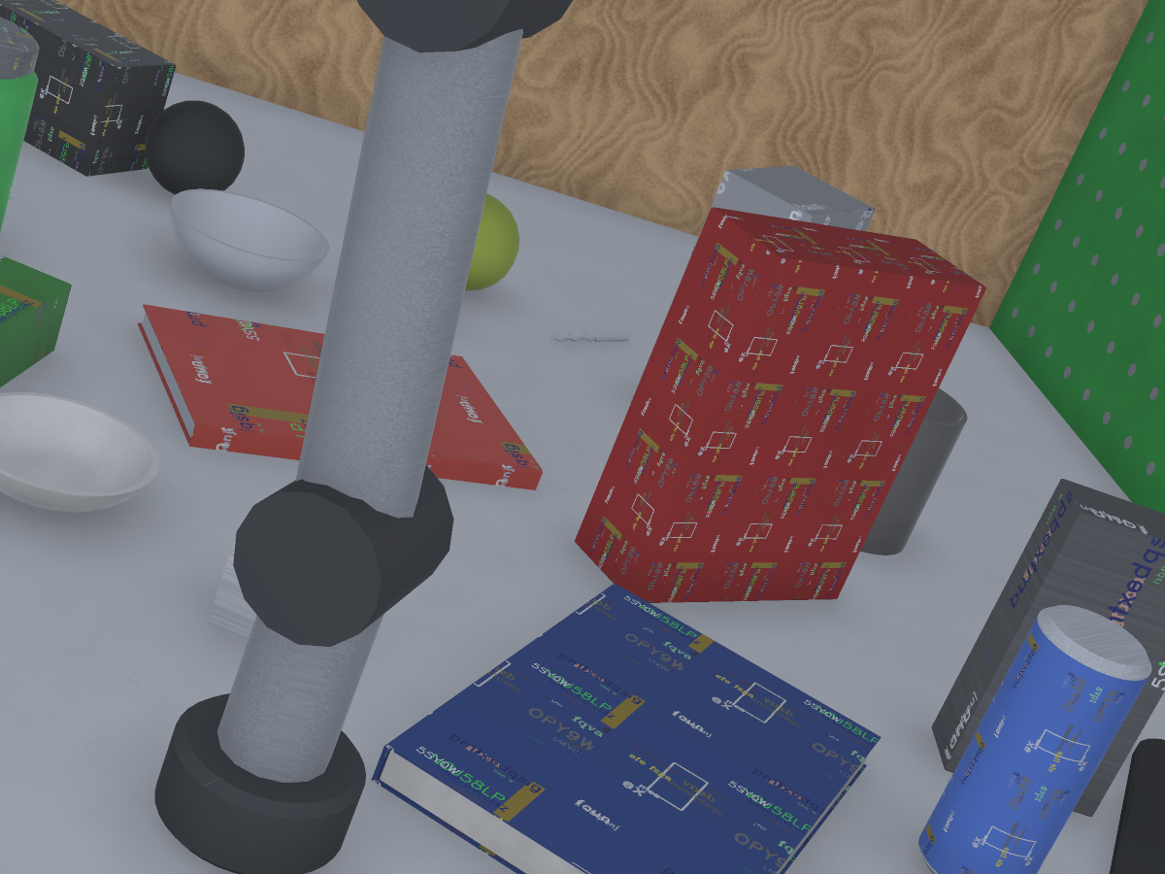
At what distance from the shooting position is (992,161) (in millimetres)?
1643

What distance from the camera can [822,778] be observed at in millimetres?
843

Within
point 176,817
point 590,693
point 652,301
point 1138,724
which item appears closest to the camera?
point 176,817

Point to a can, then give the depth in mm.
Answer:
(1036, 745), 796 mm

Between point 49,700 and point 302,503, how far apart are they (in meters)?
0.174

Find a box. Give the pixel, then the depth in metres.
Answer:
(775,411), 0.949 metres

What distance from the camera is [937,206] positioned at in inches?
65.18

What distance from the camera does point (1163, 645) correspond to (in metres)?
0.900

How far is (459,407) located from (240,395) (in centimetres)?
14.4

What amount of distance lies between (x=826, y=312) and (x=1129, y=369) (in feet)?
2.036

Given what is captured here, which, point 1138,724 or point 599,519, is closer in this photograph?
point 1138,724

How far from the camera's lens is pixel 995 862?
818 millimetres

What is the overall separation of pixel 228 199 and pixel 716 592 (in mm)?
434

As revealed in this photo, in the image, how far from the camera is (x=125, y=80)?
1.221 m

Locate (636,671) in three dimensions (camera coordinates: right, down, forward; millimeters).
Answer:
(25, 110, 869)

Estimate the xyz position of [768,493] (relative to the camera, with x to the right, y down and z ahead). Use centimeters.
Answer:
(9.9, 3.0, 98.1)

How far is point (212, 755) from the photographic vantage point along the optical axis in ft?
2.196

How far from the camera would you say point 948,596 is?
1.126 m

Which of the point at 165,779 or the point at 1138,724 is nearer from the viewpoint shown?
the point at 165,779
